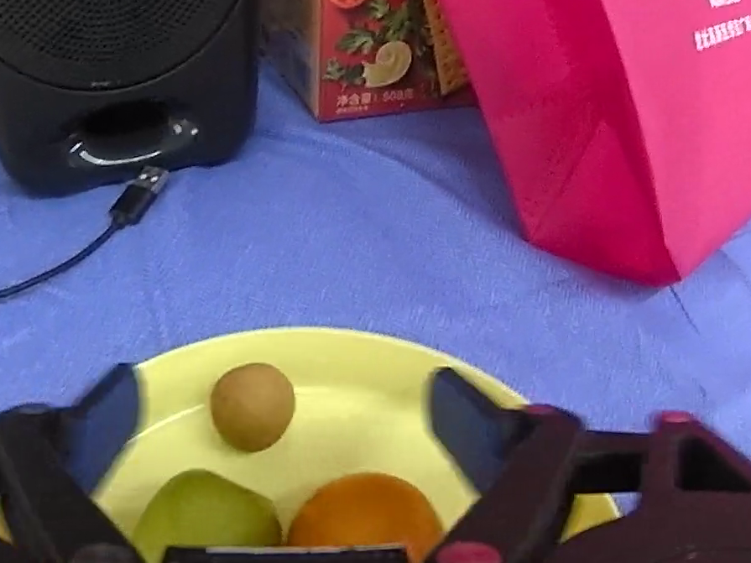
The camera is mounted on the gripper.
To shift the view from the orange at (365, 508) toward the green fruit at (206, 512), should the camera pan right or left?
Left.
Which side should I shove the green fruit at (206, 512) from, right or left, so it slides out of the frame across the more distant side edge?
Left.
Starting a slow upward pan at the bottom of the picture, which would a viewer see before the other: the orange at (365, 508) or the small brown fruit at (253, 407)?
The orange.
For a loop over y counting down from height-1 in top-left-origin pixel coordinates, which is reached first, the small brown fruit at (253, 407) or the orange at (365, 508)?
The orange.
